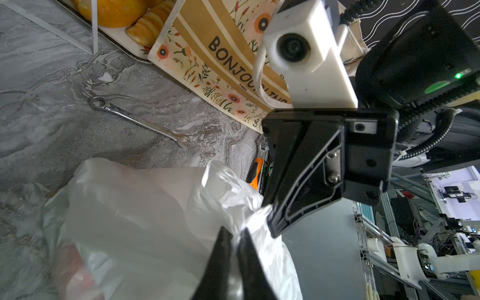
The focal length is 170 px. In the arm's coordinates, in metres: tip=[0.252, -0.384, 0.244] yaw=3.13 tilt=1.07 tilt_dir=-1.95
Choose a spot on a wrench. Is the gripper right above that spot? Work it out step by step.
Wrench: at (137, 120)
Where the gripper would land: (213, 237)
Error right in the image: about -0.064 m
Error up in the image: about 0.180 m
Image right, in the arm's axes = (cos(yaw), sin(yaw)) = (cos(3.13), sin(3.13)) = (-1.000, 0.012)
Image up, in the arm's axes = (-sin(yaw), cos(yaw)) = (-0.012, -1.000)
Move = error right * image right + error up * image up = -0.064 * (-1.000, 0.012) + 0.180 * (-0.012, -1.000) = (0.062, -0.181) m
New position = tip + move = (0.252, -0.384) + (0.062, -0.181) = (0.314, -0.565) m
Distance to move = sqrt(0.062^2 + (-0.181)^2) = 0.191 m
Lined up (within 0.02 m)? 0.191 >= 0.02, so no
